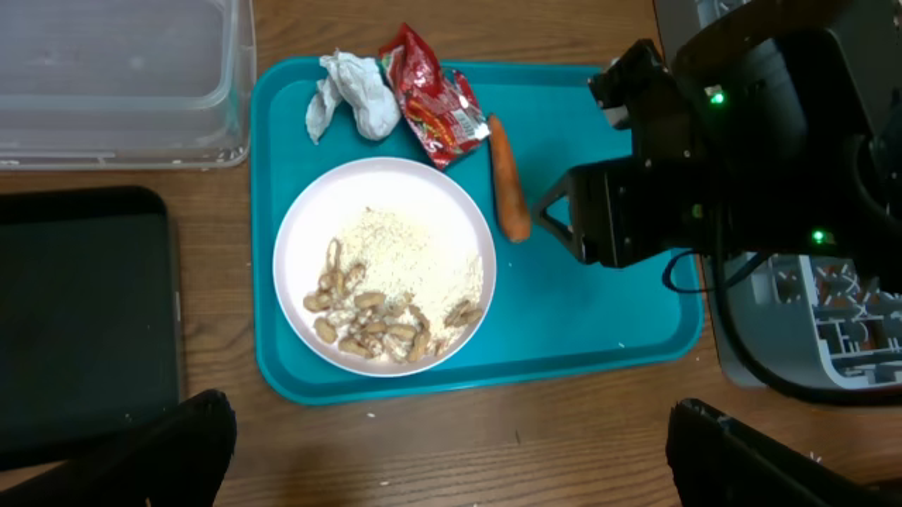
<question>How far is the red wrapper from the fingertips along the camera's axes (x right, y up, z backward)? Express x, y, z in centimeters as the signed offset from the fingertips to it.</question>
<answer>-1.3, 17.9, -33.3</answer>
